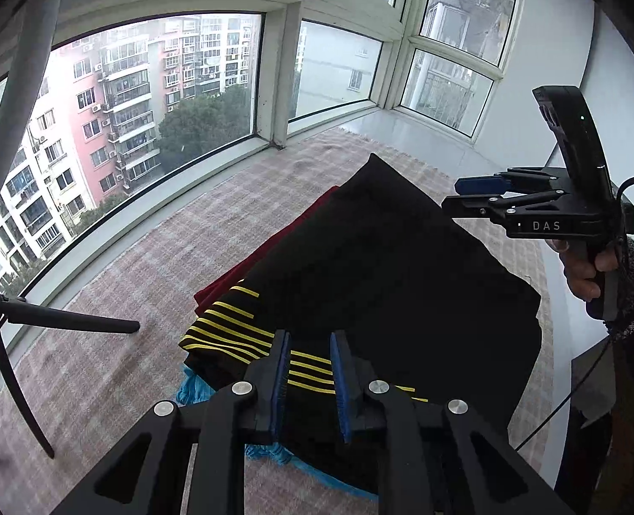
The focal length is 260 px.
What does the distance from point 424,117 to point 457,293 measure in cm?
101.8

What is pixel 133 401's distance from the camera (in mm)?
172

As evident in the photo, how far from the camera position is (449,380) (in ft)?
0.497

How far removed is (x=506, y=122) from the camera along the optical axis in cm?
69.9

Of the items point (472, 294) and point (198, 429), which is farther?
point (472, 294)

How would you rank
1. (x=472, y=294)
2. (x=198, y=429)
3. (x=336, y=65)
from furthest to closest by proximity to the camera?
(x=336, y=65), (x=472, y=294), (x=198, y=429)

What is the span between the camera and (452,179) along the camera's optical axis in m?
0.580

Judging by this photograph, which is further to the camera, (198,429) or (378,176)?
(378,176)

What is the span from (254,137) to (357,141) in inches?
10.32

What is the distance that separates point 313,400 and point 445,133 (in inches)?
43.37

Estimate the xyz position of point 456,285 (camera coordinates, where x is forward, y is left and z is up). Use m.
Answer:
(0.193, -0.117, -0.023)

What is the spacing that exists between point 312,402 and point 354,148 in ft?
1.855

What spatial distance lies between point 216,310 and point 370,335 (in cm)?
10.1

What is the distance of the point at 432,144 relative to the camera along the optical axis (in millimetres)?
735

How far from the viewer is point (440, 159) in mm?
655

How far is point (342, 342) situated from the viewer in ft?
0.327

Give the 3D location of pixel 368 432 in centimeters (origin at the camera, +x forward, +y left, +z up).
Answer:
(6.0, -1.5, -5.0)

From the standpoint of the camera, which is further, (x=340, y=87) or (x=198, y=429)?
(x=340, y=87)

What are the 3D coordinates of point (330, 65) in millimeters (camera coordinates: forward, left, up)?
(591, -41, 549)

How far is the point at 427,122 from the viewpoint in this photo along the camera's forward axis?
91.3 centimetres

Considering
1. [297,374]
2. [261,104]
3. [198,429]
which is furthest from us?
[261,104]

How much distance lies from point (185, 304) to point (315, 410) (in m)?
0.191

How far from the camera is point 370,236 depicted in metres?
0.203
